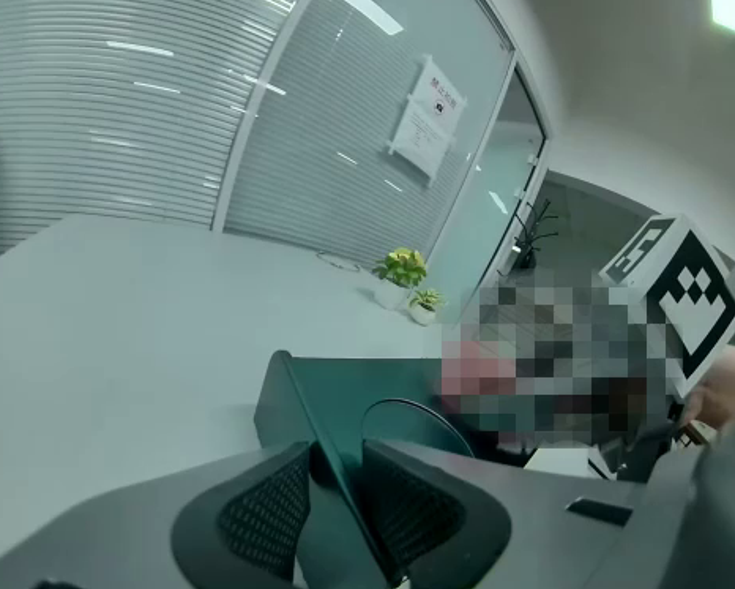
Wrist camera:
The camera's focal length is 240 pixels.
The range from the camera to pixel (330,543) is 8.4 centimetres.
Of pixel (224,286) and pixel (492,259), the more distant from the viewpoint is pixel (492,259).
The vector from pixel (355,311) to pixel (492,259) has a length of 189.1 centimetres.
